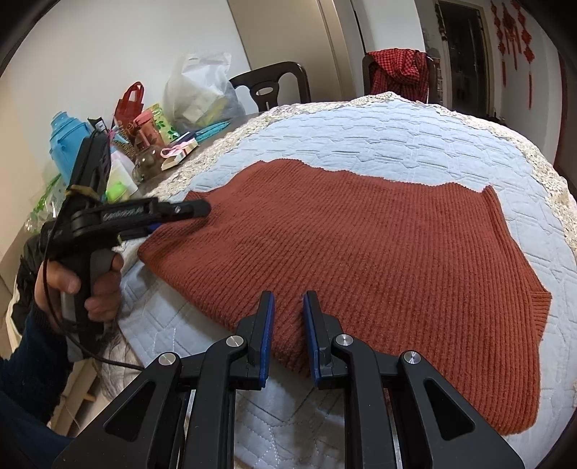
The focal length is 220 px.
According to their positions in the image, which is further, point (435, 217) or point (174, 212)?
point (174, 212)

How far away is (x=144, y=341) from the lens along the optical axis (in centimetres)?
15.1

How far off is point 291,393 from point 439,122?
493mm

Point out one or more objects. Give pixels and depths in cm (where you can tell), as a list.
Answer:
- rust-red ribbed knit garment (360, 245): 15.1 cm
- red checked cloth (396, 72): 66.2 cm
- pale blue quilted cloth (379, 141): 29.6 cm
- glass jar (145, 164)
- blue bottle (68, 144)

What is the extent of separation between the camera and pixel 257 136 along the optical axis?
43.1 cm

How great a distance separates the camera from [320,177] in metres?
0.235

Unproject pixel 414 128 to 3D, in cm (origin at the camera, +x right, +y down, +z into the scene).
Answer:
(22.7, -20.1, 30.7)

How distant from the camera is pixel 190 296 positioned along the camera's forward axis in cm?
15.0

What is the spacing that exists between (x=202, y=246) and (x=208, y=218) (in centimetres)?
4.2

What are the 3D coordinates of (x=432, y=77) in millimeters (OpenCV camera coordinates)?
(640, -725, 609)

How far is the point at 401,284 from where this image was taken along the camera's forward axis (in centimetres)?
12.0

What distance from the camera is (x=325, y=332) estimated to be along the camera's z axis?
0.273 ft

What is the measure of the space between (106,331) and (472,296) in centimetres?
32.2

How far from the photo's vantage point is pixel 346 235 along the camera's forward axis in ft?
0.532

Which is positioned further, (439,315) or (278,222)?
(278,222)

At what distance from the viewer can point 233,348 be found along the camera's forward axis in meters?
0.073

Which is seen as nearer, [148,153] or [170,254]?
[170,254]

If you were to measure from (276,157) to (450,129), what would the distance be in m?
0.337
